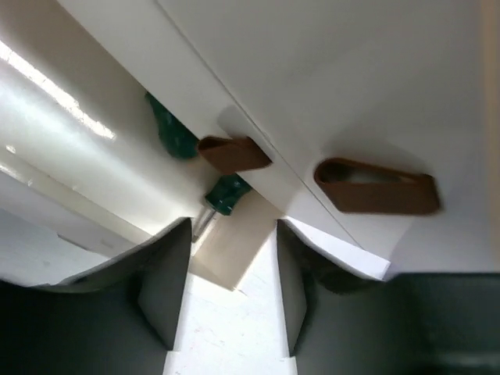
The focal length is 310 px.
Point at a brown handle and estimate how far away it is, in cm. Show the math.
Location: (360, 187)
Edge pixels: (314, 179), (439, 203)
Apparent size = √((439 − 314)² + (203 − 179)²) = 127 px
True size ≈ 3.8 cm
Distance = focal length × true size ÷ apparent size = 310 × 3.8 ÷ 127 = 9.3 cm
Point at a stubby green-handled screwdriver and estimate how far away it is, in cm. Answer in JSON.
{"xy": [231, 187], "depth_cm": 27.9}
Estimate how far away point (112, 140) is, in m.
0.235
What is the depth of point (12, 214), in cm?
20.6
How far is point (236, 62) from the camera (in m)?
0.091
